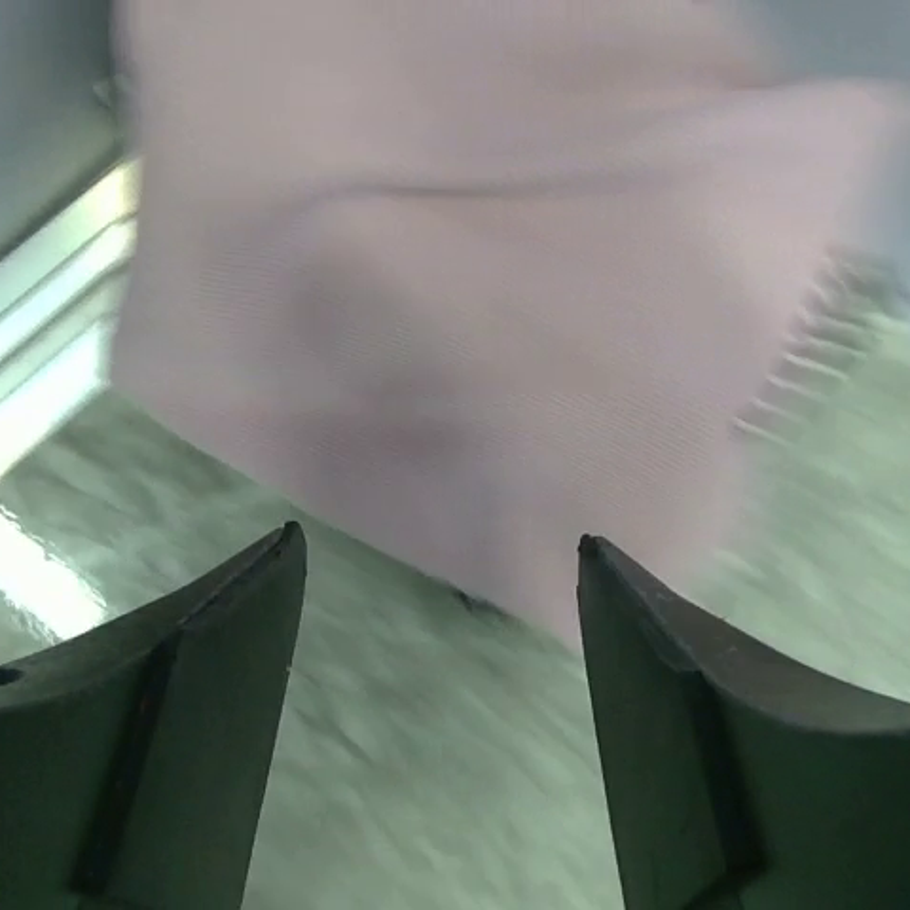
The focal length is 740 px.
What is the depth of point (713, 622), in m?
0.099
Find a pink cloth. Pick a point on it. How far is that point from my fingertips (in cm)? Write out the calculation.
Where the fingertips would meet: pixel (439, 548), depth ≈ 14.9 cm
Pink cloth: pixel (478, 260), depth ≈ 22.5 cm
Forward = object depth - fingertip depth = 22.5 - 14.9 = 7.6 cm
Right of the fingertips ≈ 0.9 cm
Down from the fingertips ≈ -7.8 cm
Straight-line distance = √(forward² + right² + down²) = √(7.6² + 0.9² + (-7.8)²) = 10.9 cm
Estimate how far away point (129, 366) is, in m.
0.210
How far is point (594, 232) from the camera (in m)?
0.233
